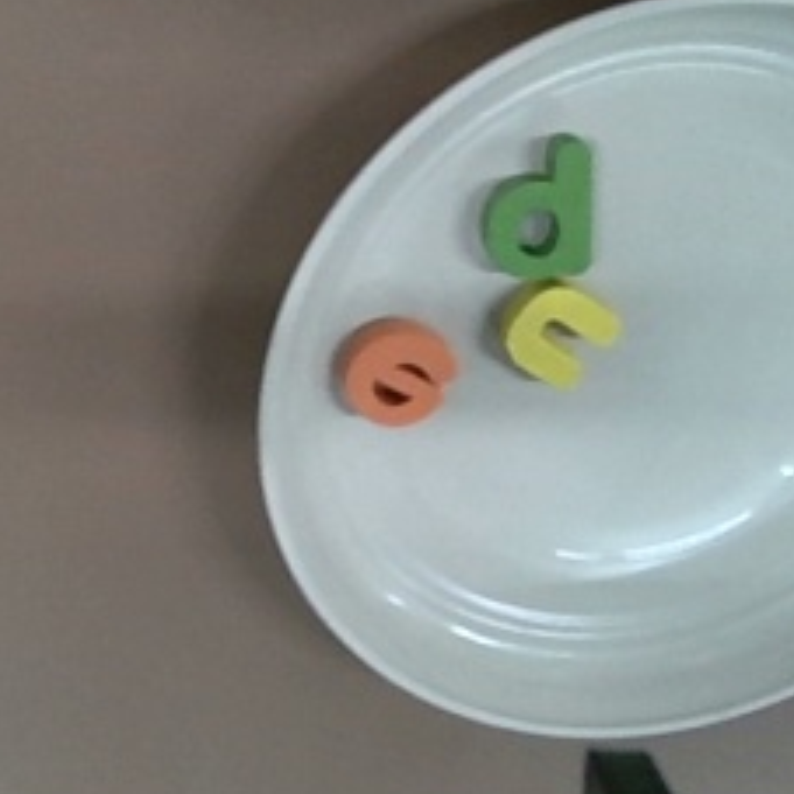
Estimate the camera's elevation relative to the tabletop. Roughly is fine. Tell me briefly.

The camera is 29cm above the tabletop.

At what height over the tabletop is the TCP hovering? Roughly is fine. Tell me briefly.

The fingertips are 17cm off the tabletop.

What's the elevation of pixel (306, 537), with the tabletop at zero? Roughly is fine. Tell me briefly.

Relative to the tabletop, the height of pixel (306, 537) is 2cm.

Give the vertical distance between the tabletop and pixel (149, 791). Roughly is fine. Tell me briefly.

Relative to the tabletop, the height of pixel (149, 791) is 0cm.

